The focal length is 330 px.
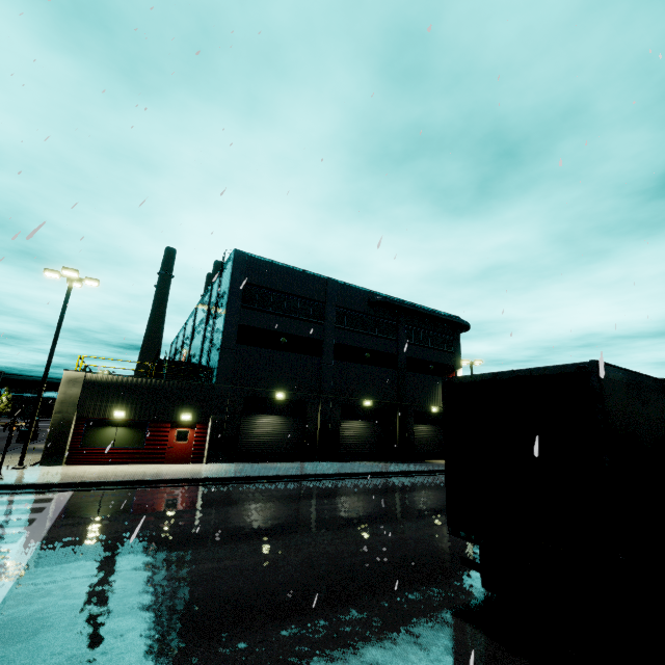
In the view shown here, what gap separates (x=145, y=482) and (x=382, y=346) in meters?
21.1

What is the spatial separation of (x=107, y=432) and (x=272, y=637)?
18.3 metres

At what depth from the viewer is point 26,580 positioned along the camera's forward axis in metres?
6.09

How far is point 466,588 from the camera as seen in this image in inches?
261

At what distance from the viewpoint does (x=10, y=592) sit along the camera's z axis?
565 centimetres

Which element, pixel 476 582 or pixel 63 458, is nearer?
pixel 476 582

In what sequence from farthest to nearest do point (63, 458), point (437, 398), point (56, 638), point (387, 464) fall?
point (437, 398)
point (387, 464)
point (63, 458)
point (56, 638)

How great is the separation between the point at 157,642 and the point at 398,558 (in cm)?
537

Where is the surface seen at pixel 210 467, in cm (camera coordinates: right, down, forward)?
(-717, 790, 1952)

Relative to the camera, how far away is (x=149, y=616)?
17.0 feet

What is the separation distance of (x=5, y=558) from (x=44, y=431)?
54402 millimetres

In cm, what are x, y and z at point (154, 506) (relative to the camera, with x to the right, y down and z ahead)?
(-614, 599, 1145)

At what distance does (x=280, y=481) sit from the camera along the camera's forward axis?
17.2 meters

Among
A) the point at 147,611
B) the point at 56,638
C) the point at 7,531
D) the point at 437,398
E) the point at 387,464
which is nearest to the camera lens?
the point at 56,638

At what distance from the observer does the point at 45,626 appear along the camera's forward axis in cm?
482

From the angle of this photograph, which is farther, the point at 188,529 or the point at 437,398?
the point at 437,398

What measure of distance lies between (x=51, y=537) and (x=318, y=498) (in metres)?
8.82

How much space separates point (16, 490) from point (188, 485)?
5.98 metres

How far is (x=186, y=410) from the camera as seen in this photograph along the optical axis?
21.0 m

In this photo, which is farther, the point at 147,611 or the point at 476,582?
the point at 476,582

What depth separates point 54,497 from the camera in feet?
39.4

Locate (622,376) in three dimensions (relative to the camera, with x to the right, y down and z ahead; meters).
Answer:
(4.34, 0.66, 4.97)

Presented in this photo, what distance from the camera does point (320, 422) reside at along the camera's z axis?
25.4 meters
